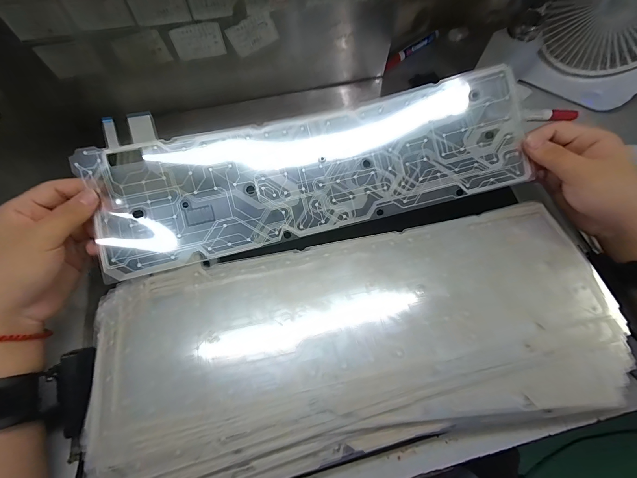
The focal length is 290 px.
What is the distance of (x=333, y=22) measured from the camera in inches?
15.40

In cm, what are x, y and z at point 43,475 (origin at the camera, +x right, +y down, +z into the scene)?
(-23.8, 20.5, 25.2)

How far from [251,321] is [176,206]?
133 mm

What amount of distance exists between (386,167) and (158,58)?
1.065 ft

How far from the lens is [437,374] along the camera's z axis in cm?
23.9

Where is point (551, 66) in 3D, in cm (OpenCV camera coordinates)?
(35.8, -26.5, 44.7)

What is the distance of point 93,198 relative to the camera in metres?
0.26

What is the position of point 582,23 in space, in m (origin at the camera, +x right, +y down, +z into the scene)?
(0.360, -0.295, 0.397)

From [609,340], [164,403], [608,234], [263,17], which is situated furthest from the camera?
[263,17]

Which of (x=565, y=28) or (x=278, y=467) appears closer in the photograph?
(x=278, y=467)

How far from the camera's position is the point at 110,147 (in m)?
0.27

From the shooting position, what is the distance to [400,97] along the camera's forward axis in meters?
0.31

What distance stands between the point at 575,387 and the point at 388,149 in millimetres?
272

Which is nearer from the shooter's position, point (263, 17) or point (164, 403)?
point (164, 403)

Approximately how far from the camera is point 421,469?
26.7 centimetres

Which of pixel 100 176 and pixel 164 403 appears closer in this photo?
pixel 164 403

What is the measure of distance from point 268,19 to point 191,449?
0.46 m

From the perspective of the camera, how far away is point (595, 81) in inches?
16.83

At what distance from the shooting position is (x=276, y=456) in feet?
0.75

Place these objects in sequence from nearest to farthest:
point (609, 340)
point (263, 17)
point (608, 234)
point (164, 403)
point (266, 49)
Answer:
point (164, 403), point (609, 340), point (608, 234), point (263, 17), point (266, 49)

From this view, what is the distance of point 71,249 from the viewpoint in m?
0.28

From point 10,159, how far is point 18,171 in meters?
0.01

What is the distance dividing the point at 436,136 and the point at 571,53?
31.7cm
